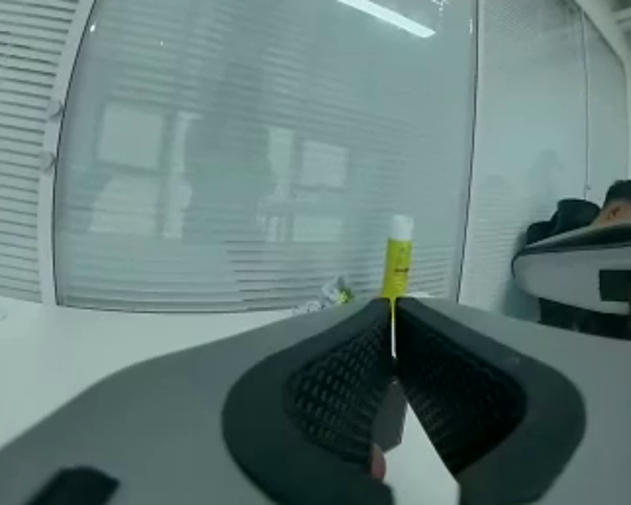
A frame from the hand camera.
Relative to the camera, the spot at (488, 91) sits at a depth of 797 millimetres.
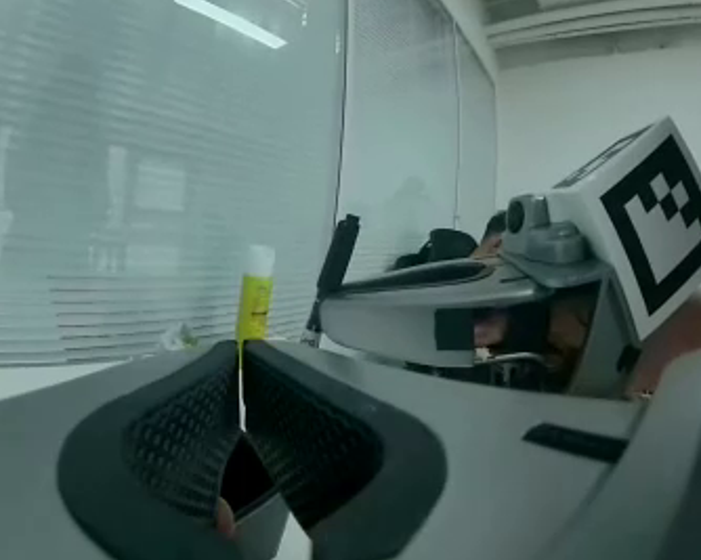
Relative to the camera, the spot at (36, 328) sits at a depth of 355 millimetres.
